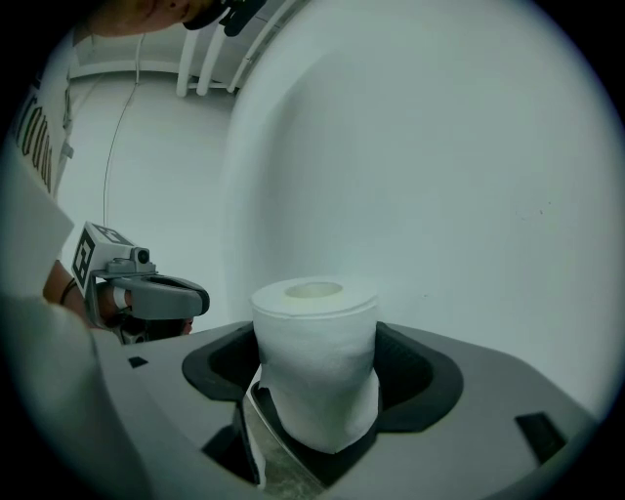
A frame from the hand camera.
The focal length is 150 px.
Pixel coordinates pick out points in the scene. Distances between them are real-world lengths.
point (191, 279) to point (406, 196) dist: 1140 millimetres
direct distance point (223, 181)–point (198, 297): 924 millimetres
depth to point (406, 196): 132 millimetres
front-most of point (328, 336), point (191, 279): point (328, 336)
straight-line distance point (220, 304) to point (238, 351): 1086 millimetres
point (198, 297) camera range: 121 millimetres
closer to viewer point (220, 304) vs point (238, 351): point (238, 351)
